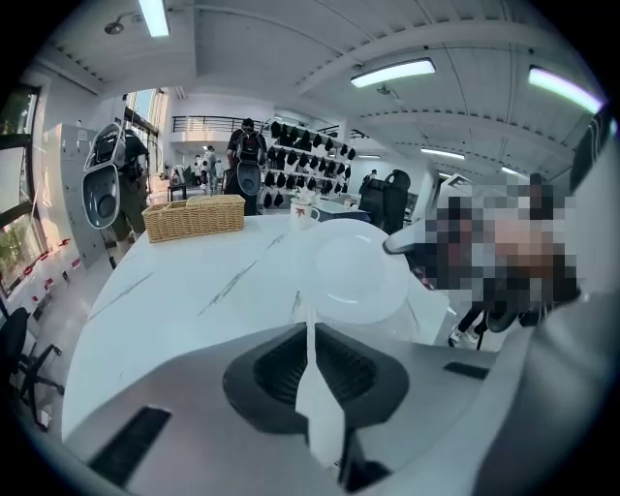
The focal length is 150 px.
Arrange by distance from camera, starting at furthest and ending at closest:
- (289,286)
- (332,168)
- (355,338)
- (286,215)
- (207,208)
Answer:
(332,168), (286,215), (207,208), (289,286), (355,338)

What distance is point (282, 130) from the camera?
2.10m

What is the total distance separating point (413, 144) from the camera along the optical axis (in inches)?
140.78

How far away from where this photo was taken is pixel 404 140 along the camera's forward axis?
3.55m

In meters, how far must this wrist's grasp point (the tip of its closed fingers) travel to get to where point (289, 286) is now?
0.16

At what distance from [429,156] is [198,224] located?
6.22m

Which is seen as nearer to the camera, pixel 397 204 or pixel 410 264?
pixel 410 264

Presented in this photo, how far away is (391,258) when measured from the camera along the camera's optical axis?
188mm

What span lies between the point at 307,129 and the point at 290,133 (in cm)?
36.7

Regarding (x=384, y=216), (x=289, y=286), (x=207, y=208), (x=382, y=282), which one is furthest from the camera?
(x=384, y=216)

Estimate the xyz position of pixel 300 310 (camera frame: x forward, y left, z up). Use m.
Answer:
(0.218, 0.013, -0.093)

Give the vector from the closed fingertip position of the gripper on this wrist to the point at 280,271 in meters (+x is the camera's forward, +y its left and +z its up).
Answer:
(0.189, 0.068, 0.010)

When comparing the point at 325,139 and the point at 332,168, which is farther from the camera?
the point at 332,168

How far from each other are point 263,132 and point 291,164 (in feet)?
2.84

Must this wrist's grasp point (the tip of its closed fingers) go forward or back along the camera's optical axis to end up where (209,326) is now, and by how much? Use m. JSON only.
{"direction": "forward", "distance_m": 0.052}

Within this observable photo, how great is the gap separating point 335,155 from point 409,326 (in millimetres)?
3711

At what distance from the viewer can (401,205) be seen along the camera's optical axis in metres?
1.11

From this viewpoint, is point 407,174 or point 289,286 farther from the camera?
point 407,174

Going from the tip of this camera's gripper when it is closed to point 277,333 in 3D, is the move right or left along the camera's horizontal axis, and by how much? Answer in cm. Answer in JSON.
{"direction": "left", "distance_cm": 2.8}

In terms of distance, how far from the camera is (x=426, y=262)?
15.5 centimetres

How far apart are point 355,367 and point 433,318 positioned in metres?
0.29

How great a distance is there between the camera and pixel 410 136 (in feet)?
10.19

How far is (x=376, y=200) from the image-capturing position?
2340 mm

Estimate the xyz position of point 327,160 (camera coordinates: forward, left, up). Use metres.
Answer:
(2.864, -0.409, 1.976)

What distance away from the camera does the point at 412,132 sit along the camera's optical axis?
285.4 centimetres

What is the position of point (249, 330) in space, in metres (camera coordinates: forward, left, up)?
(0.172, 0.079, -0.106)

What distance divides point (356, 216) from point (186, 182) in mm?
3549
